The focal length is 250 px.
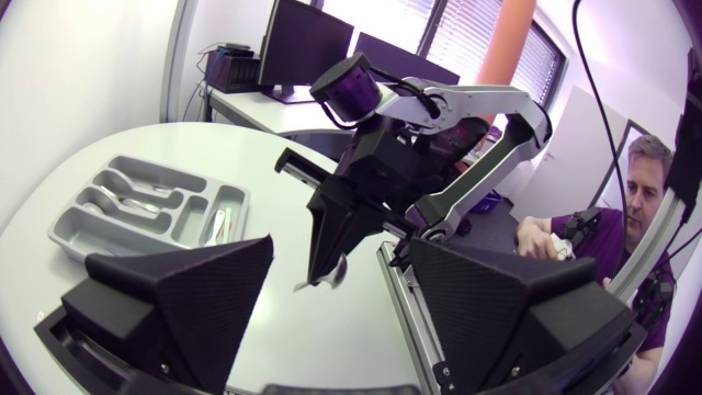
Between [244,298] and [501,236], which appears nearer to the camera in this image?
[244,298]

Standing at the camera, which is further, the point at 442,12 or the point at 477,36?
the point at 477,36

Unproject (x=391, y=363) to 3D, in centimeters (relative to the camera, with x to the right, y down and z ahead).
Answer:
(7.7, 28.4, 30.0)

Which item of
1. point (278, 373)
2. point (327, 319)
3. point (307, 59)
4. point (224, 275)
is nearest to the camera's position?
point (224, 275)

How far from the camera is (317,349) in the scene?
0.296 m

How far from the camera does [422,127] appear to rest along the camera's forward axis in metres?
0.281

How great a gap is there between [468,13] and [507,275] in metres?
3.124

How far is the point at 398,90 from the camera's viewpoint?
0.263 m

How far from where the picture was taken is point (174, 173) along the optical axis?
452 mm

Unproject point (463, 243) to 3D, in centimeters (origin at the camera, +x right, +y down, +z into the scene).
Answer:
(106.9, 55.8, 193.4)

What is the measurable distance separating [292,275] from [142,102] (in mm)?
1002

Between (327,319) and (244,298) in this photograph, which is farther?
(327,319)

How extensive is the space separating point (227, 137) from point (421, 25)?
7.732ft

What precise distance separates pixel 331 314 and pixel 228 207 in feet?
0.979

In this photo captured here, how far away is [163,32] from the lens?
74.7cm

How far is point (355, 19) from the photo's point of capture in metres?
2.020

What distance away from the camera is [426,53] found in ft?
7.475

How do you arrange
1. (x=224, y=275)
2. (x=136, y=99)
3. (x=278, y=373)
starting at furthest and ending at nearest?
(x=136, y=99)
(x=278, y=373)
(x=224, y=275)

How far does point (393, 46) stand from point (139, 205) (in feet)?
5.510

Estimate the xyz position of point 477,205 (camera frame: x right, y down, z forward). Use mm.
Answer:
(1526, 298, 2468)

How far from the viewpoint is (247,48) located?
115.3 cm

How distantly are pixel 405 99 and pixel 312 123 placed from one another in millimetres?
910

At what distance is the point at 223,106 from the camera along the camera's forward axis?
1.145m
